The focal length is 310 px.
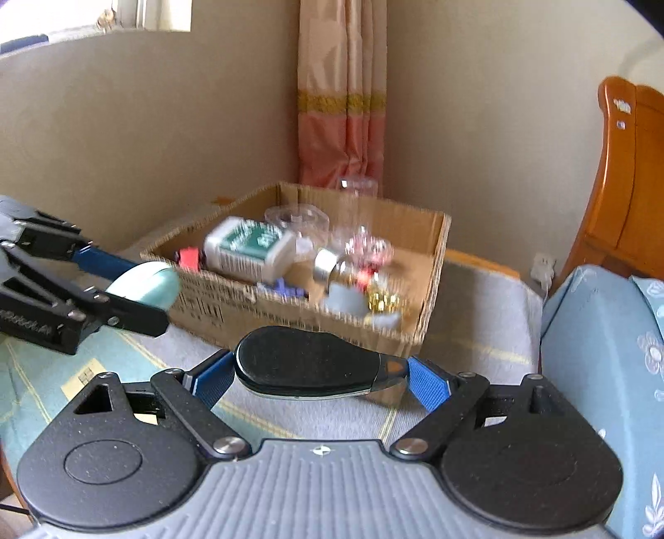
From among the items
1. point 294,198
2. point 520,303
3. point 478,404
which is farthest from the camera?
point 294,198

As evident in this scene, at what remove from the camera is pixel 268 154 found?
2.496 ft

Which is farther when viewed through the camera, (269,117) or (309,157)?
(309,157)

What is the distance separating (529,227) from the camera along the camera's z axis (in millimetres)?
885

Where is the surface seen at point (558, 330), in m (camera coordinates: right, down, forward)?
(0.680, 0.134, 0.687)

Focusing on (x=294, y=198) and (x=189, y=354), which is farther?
(x=294, y=198)

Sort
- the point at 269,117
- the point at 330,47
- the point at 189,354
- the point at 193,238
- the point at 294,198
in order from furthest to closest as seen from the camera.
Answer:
1. the point at 269,117
2. the point at 330,47
3. the point at 294,198
4. the point at 193,238
5. the point at 189,354

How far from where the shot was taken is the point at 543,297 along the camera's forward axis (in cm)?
91.6

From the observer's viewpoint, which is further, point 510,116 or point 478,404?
point 510,116

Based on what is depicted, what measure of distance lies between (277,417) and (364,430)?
66 mm

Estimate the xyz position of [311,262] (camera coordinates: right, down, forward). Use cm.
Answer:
(-1.2, -2.6, 36.8)

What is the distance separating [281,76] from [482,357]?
78.3 cm

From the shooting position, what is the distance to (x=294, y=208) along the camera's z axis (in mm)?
401

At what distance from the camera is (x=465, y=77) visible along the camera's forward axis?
2.441 ft

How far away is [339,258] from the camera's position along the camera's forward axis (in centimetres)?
29.0

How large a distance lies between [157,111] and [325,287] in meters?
0.445

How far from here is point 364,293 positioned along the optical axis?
0.259 m

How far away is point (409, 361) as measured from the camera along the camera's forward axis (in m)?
0.135

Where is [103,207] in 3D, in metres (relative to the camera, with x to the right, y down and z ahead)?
(-0.357, -0.124, 0.405)

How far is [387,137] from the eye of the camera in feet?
3.213

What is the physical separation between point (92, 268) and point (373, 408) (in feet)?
0.748

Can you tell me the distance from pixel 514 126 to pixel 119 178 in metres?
1.060

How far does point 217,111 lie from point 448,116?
721mm
